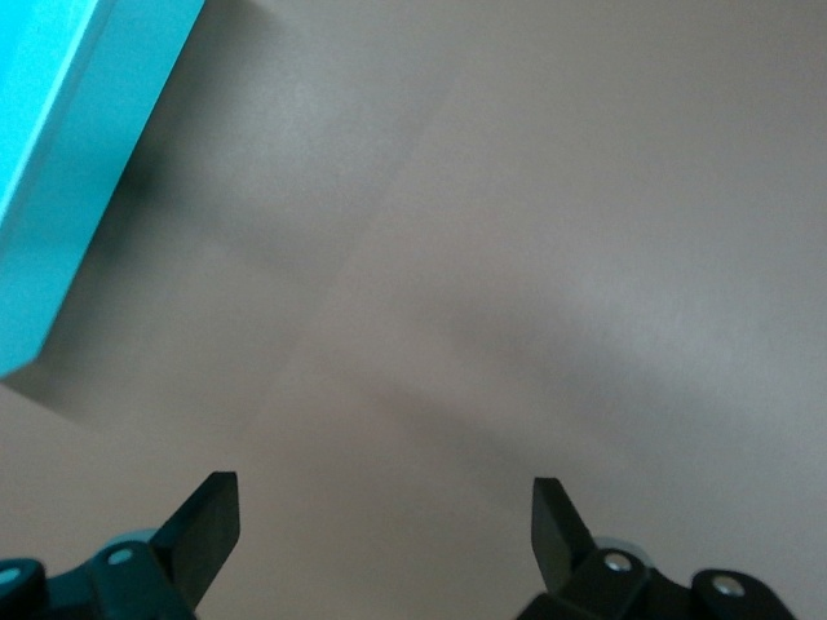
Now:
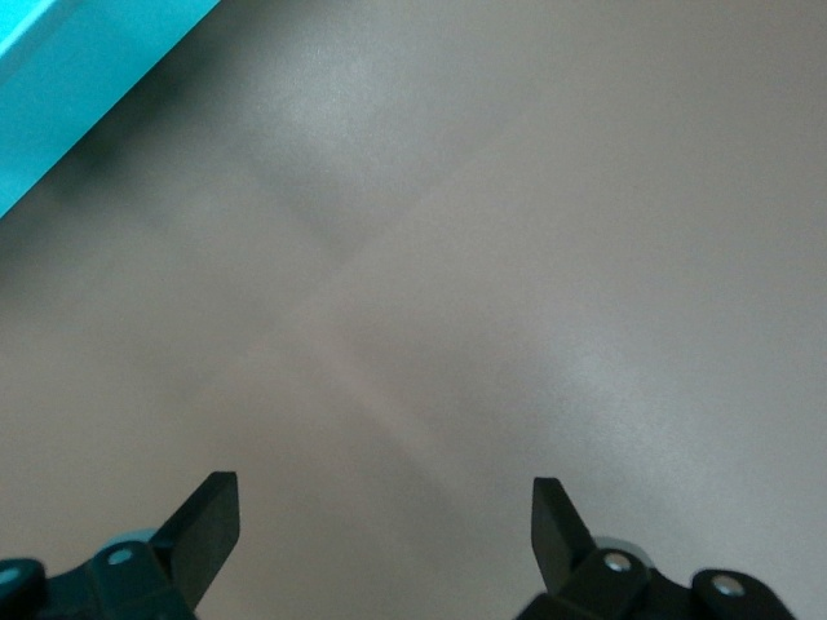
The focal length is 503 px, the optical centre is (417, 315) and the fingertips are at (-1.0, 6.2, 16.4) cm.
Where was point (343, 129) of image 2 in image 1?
[305, 149]
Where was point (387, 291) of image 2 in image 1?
[387, 276]
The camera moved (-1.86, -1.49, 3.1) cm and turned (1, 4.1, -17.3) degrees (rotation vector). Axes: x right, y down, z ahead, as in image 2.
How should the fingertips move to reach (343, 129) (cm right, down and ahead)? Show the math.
In image 1: (305, 149)
Lens distortion: small
Corrected for the turn = (305, 149) rotated by (-1, -4.1, 17.3) degrees = (322, 125)
Disparity in x = 322 − 343 = -21 px
Pixels from centre = 322 − 417 = -95 px
Depth = (focal length × move right − pixels from centre × move ahead) / disparity = (503 × (-1.86) − (-95) × 3.1) / (-21) = (-935.58 − (-294.5)) / (-21) = -641.08 / (-21) = 30.5 cm
Right of the camera = (x − centre x) × depth / focal length = (343 − 417) × 30.5 / 503 = -4.5 cm
Down from the camera = (y − centre y) × depth / focal length = (129 − 315) × 30.5 / 503 = -11.3 cm
From the fingertips = (right, down, depth) − fingertips = (-4.5, -11.3, 30.5) − (-1.0, 6.2, 16.4) = (-3.5, -17.5, 14.1) cm
Between the fingers? no
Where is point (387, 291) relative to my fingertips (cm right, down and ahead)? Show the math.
In image 1: (387, 276)
Lens distortion: small
Corrected for the turn = (387, 276) rotated by (-1, -4.1, 17.3) degrees = (363, 272)
Disparity in x = 363 − 387 = -24 px
Pixels from centre = 363 − 417 = -54 px
Depth = (focal length × move right − pixels from centre × move ahead) / disparity = (503 × (-1.86) − (-54) × 3.1) / (-24) = (-935.58 − (-167.4)) / (-24) = -768.18 / (-24) = 32.0 cm
Right of the camera = (x − centre x) × depth / focal length = (387 − 417) × 32.0 / 503 = -1.9 cm
Down from the camera = (y − centre y) × depth / focal length = (291 − 315) × 32.0 / 503 = -1.5 cm
From the fingertips = (right, down, depth) − fingertips = (-1.9, -1.5, 32.0) − (-1.0, 6.2, 16.4) = (-0.9, -7.7, 15.6) cm
Between the fingers? no
